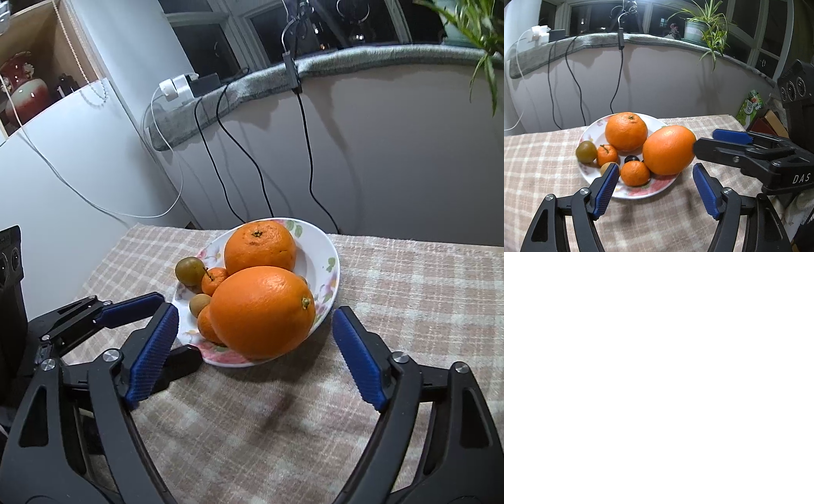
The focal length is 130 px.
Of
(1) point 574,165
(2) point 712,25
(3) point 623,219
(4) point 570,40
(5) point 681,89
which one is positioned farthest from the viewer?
(5) point 681,89

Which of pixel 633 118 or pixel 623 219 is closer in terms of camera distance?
pixel 623 219

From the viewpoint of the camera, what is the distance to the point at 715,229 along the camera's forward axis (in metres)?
0.136

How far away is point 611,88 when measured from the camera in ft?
1.320

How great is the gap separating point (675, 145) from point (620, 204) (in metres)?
0.116

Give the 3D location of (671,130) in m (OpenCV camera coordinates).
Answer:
(0.016, 0.005, 0.163)

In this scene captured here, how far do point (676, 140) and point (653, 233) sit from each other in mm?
130

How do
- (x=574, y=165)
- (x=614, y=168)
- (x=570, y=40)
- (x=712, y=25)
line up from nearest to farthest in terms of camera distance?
1. (x=614, y=168)
2. (x=574, y=165)
3. (x=570, y=40)
4. (x=712, y=25)

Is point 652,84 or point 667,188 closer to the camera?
point 667,188

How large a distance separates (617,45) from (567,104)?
25.9 cm

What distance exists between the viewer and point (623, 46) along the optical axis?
0.949ft

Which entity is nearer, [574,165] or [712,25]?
[574,165]

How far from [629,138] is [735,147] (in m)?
0.151

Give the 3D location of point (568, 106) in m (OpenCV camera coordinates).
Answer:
(-0.318, -0.073, 0.374)

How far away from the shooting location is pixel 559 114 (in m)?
0.375

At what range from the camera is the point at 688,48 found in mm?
387

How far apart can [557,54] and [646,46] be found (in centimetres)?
27.7

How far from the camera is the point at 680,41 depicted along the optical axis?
1.210ft

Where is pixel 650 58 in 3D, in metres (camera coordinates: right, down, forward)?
(-0.027, -0.218, 0.378)

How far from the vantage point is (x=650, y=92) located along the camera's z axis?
0.462 metres

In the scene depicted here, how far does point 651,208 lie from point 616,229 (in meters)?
0.061

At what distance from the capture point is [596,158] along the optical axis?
0.175m

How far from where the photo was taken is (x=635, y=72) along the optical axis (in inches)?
15.57
